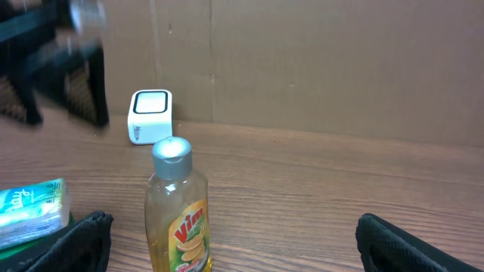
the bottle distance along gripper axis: 0.09 m
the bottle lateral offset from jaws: 0.05 m to the left
